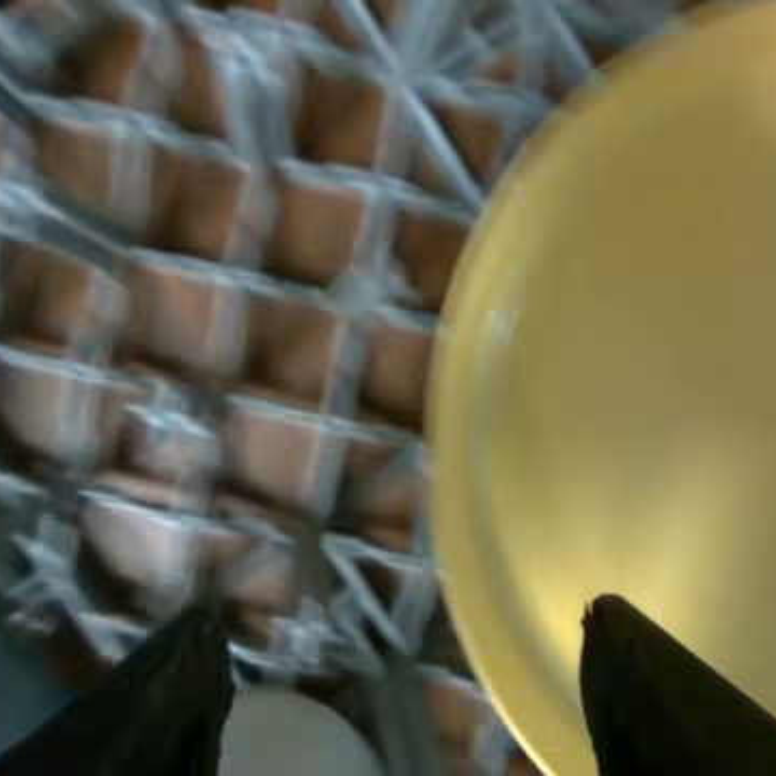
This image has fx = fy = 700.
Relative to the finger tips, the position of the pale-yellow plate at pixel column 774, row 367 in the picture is higher.
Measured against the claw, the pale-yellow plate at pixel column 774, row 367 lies right.
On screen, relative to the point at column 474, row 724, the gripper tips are higher.
